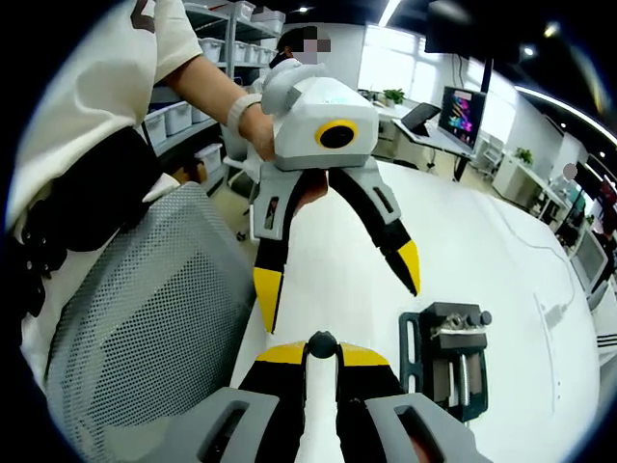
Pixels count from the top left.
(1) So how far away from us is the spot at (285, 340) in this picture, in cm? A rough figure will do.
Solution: ~20 centimetres
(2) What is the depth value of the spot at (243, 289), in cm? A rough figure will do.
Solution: ~25 centimetres
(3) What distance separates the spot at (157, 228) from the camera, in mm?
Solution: ~148 millimetres
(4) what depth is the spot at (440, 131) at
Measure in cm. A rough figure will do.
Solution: ~69 centimetres
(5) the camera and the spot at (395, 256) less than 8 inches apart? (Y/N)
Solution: Y
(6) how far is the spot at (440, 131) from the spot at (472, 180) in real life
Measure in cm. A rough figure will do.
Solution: ~280 centimetres
